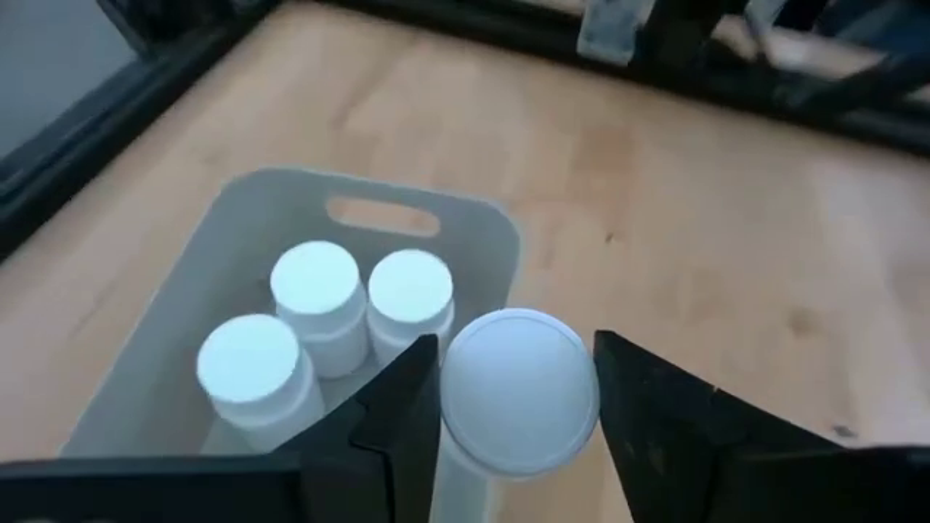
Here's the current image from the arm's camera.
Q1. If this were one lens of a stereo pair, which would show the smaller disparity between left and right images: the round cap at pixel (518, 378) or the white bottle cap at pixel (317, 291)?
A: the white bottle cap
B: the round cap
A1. A

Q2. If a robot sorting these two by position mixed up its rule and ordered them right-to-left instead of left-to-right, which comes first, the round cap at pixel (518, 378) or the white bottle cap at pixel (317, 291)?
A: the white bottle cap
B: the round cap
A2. B

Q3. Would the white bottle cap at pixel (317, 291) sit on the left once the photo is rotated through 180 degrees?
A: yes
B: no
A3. B

